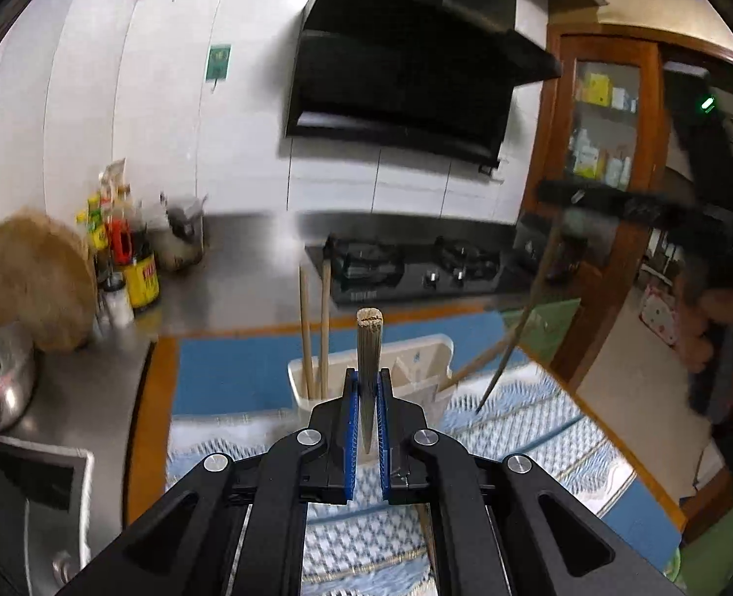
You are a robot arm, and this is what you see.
<question>Give me the range from the camera to the point at (413, 361). Give it in centimetres. A rough figure will do.</question>
<answer>It's about 37 cm away.</answer>
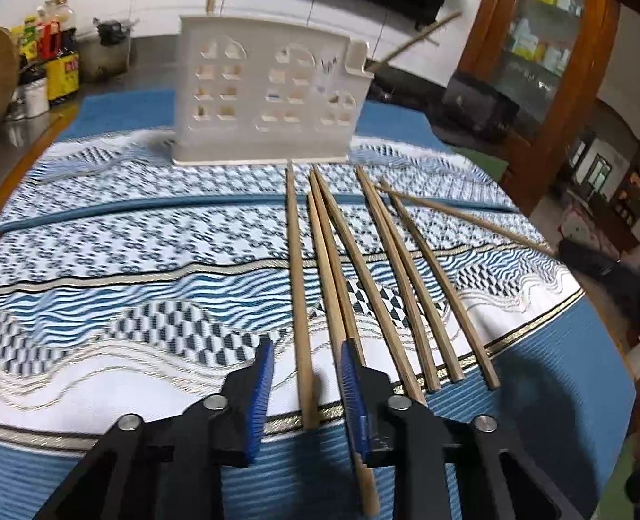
<question>Give me the range from the camera to the point at (225, 344). Give it in centimetres. A rough figure will do.</question>
<answer>It's about 14 cm away.</answer>
